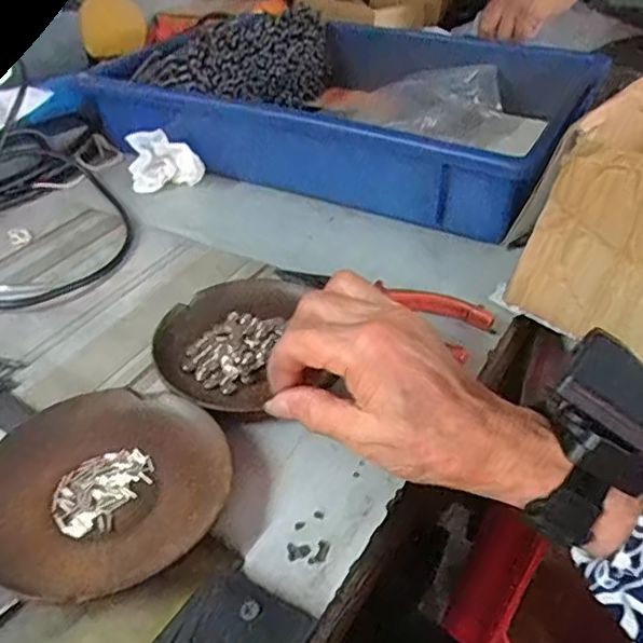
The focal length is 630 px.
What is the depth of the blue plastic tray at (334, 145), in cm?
60.3
